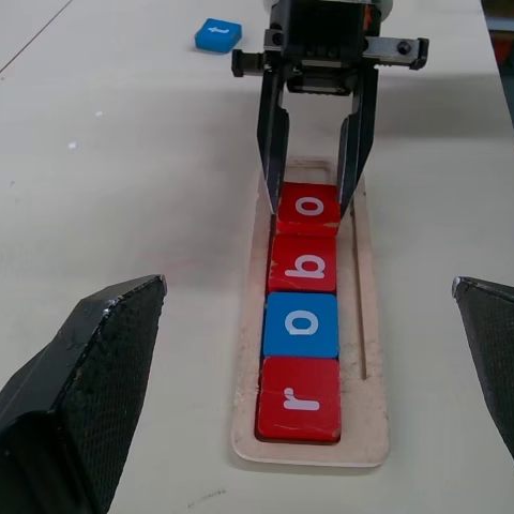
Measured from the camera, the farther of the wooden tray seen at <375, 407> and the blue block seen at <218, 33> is the blue block.
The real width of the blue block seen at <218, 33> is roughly three centimetres.
